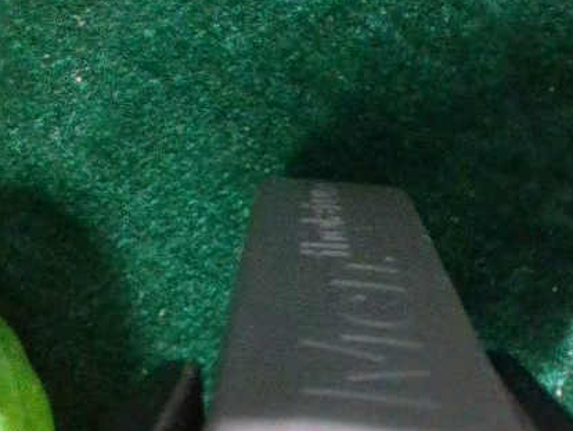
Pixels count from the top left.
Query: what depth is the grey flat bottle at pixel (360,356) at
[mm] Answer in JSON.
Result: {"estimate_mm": 90}
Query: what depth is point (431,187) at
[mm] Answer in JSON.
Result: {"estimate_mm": 169}
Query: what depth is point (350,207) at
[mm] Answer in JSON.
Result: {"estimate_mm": 141}
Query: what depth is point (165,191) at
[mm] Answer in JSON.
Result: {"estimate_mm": 173}
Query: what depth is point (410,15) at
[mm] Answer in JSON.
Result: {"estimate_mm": 164}
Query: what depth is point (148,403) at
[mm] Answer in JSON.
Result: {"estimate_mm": 104}
